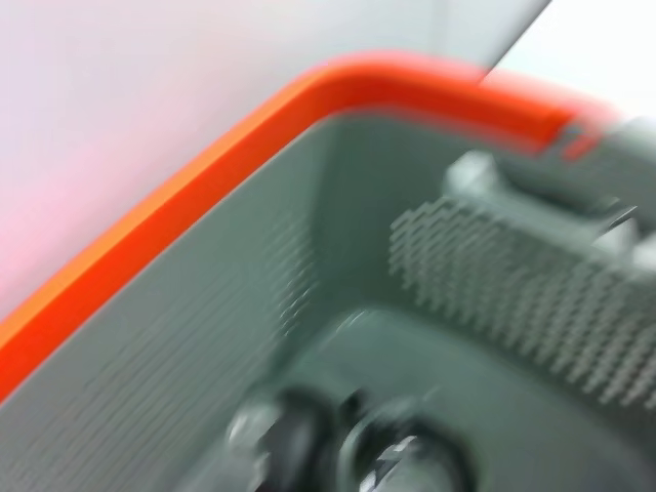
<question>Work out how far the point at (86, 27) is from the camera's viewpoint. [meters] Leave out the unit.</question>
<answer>0.225</answer>
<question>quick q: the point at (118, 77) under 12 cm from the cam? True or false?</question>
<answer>false</answer>
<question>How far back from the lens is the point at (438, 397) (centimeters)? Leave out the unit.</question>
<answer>39.1</answer>
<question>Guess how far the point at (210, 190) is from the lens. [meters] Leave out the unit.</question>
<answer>0.281</answer>
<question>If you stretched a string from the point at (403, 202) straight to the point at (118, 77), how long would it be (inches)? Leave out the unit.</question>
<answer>6.5</answer>
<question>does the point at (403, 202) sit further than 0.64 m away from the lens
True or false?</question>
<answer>false</answer>
